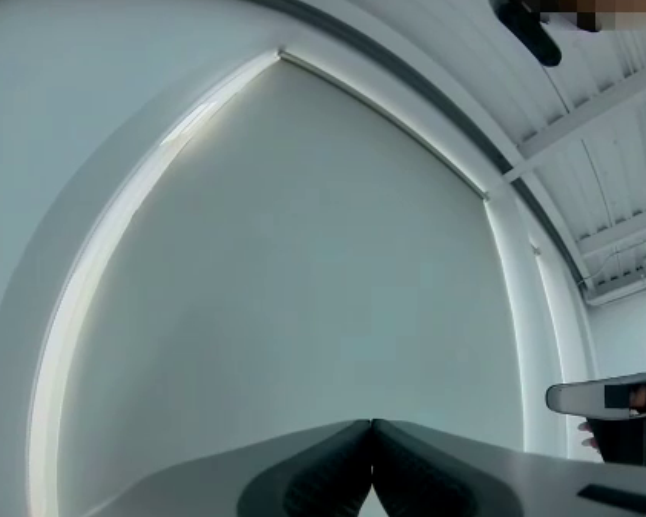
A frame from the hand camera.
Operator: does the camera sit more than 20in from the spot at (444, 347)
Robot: Yes.
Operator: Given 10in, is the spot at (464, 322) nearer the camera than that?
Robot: No.
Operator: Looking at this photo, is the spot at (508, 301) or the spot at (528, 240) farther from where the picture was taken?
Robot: spot at (528, 240)
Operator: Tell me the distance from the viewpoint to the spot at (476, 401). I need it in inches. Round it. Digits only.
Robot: 23
